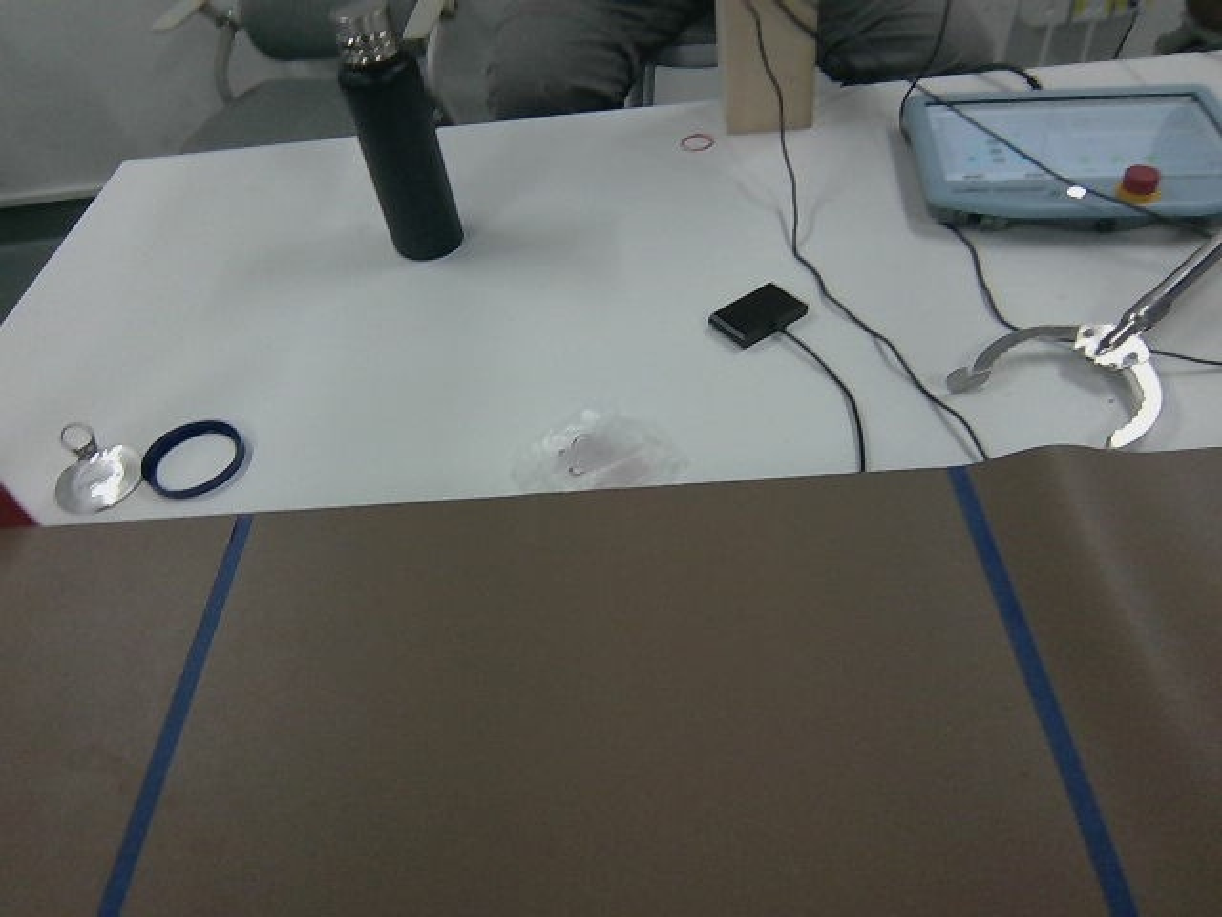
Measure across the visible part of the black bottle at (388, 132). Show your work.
Actual size: about 6.6 cm
Endpoints: (359, 142), (431, 118)
Apparent size = sqrt((431 - 359)^2 + (142 - 118)^2) = 76 px
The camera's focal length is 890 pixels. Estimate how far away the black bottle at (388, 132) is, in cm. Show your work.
Distance = focal length * actual size / apparent size = 890 * 6.6 / 76 = 77.3 cm
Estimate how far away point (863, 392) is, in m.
0.650
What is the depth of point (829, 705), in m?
0.389
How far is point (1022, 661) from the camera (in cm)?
40.5
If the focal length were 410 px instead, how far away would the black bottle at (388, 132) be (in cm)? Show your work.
Distance = focal length * actual size / apparent size = 410 * 6.6 / 76 = 35.6 cm
